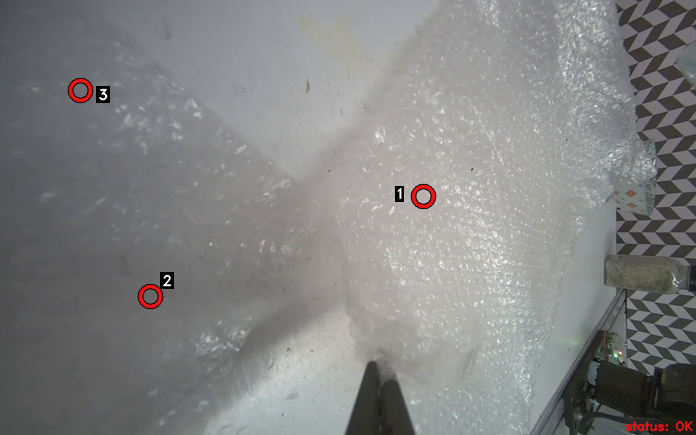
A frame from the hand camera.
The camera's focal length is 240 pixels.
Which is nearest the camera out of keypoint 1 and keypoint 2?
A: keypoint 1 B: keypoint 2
B
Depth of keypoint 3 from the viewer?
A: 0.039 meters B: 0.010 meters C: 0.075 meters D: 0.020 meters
C
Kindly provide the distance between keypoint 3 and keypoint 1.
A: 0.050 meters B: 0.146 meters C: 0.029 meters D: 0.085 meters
B
